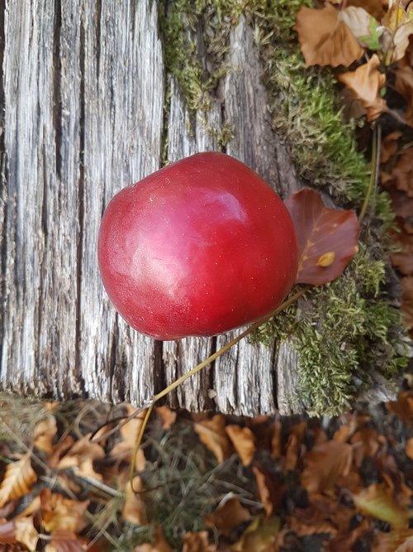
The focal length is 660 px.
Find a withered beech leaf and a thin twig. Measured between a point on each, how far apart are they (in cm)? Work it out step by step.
Withered beech leaf: pixel (321, 237), depth ≈ 29.0 cm
Thin twig: pixel (373, 170), depth ≈ 32.2 cm
Offset across the image ≈ 4.6 cm
Depth offset = 32.2 - 29.0 = 3.2 cm
Total distance = sqrt(offset across the image^2 + depth offset^2) = sqrt(4.6^2 + 3.2^2) = 5.6 cm
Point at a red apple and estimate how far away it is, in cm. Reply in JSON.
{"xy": [197, 248], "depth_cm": 23.1}
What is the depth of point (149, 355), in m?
0.293
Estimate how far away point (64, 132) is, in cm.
29.5
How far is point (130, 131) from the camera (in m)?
0.295
